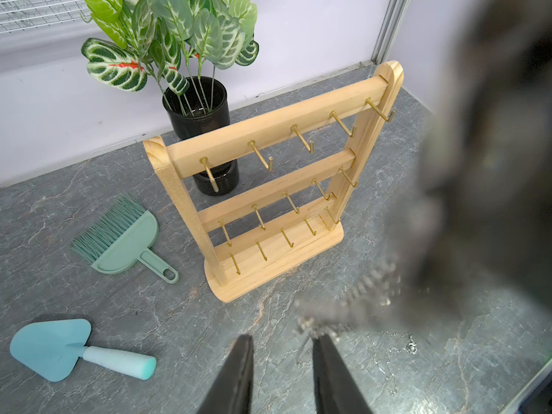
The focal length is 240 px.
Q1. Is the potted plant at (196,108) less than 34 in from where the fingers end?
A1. Yes.

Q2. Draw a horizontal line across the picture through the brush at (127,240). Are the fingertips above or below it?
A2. Below.

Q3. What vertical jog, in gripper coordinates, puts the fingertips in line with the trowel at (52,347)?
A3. 8.9 in down.

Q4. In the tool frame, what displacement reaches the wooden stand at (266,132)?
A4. 0.4 in left; 2.1 in up; 5.5 in forward.

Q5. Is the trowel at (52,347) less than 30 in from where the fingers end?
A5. Yes.

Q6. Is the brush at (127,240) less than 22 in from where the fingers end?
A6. Yes.

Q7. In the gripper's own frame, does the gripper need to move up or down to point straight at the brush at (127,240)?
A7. Down.

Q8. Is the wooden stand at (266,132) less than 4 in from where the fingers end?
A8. No.

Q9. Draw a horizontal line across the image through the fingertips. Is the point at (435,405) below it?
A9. Yes.

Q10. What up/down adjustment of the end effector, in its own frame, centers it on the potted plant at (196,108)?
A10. 2.0 in up.

